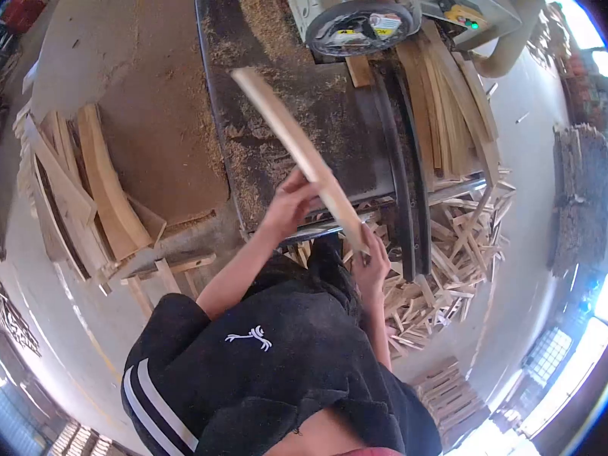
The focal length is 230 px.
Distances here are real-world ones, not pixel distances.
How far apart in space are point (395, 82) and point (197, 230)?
1.270 meters

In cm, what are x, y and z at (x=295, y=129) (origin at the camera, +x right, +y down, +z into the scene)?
(-1.6, -20.1, 44.5)

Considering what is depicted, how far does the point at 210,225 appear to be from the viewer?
4.381ft

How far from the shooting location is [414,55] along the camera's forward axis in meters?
0.474

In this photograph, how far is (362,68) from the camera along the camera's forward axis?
18.40 inches

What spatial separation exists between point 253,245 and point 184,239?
41.98 inches

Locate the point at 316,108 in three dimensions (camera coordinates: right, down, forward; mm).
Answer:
(33, -280, 499)

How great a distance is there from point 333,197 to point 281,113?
0.666 ft

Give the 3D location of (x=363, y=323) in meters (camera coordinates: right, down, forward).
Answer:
(0.145, 0.231, 0.518)

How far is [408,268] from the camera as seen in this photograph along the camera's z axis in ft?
1.963

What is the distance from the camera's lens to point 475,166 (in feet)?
1.749

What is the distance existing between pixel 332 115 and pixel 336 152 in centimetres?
9.2

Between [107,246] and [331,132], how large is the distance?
606 mm

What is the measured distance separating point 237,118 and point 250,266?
331 millimetres

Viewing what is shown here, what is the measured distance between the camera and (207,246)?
140.3 centimetres

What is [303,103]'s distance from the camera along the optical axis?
49.0cm

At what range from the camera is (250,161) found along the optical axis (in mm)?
503

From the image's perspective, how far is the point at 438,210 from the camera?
3.171ft
